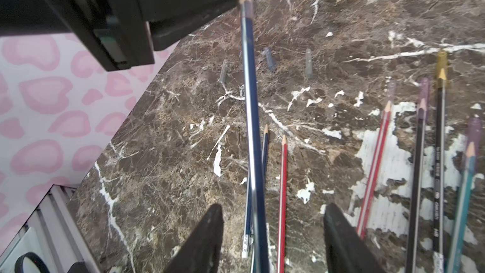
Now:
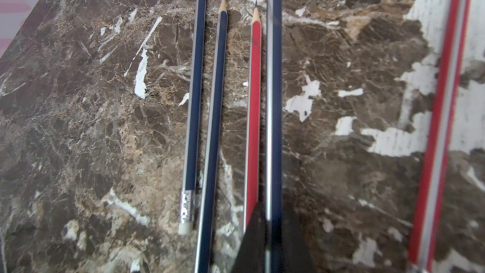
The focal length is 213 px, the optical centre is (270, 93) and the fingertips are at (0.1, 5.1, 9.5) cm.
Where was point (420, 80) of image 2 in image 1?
[359, 191]
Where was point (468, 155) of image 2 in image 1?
[374, 231]
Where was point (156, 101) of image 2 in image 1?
[227, 179]
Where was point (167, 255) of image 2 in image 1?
[234, 269]
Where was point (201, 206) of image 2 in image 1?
[253, 244]
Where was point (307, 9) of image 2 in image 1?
[310, 140]
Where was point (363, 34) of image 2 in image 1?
[336, 160]
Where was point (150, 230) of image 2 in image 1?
[224, 255]
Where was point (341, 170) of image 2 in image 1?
[321, 232]
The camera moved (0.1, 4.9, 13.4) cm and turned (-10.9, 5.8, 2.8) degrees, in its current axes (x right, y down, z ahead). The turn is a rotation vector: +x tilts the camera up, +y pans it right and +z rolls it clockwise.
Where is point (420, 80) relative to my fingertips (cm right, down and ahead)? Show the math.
Match in image 1: (359, 191)
Lens distortion: small
Without the rotation = (359, 191) rotated by (10.9, -5.8, -2.8) degrees = (333, 139)
Parallax in x = 333 − 420 = -87 px
Pixels from centre = 333 − 270 = 63 px
Depth = (focal length × move right − pixels from centre × move ahead) ÷ parallax = (213 × 0.1 − 63 × 13.4) ÷ (-87) = (21.3 − 844.2) ÷ (-87) = -822.9 ÷ (-87) = 9.5 cm
Right of the camera = (x − centre x) × depth ÷ focal length = (420 − 270) × 9.5 ÷ 213 = 6.7 cm
Down from the camera = (y − centre y) × depth ÷ focal length = (80 − 93) × 9.5 ÷ 213 = -0.6 cm
Offset = (right, down, depth) − fingertips = (6.7, -0.6, 9.5) − (0.1, 5.1, 9.5) = (6.6, -5.7, 0.0) cm
Is that point where the fingertips would close? no
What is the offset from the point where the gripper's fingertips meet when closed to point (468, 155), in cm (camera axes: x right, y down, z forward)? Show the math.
Match in image 1: (374, 231)
Lens distortion: small
Without the rotation = (374, 231) rotated by (10.9, -5.8, -2.8) degrees = (345, 171)
Parallax in x = 345 − 468 = -123 px
Pixels from centre = 345 − 270 = 75 px
Depth = (focal length × move right − pixels from centre × move ahead) ÷ parallax = (213 × 0.1 − 75 × 13.4) ÷ (-123) = (21.3 − 1005) ÷ (-123) = -983.7 ÷ (-123) = 8.0 cm
Right of the camera = (x − centre x) × depth ÷ focal length = (468 − 270) × 8.0 ÷ 213 = 7.4 cm
Down from the camera = (y − centre y) × depth ÷ focal length = (155 − 93) × 8.0 ÷ 213 = 2.3 cm
Offset = (right, down, depth) − fingertips = (7.4, 2.3, 8.0) − (0.1, 5.1, 9.5) = (7.3, -2.8, -1.5) cm
Is that point where the fingertips would close? no
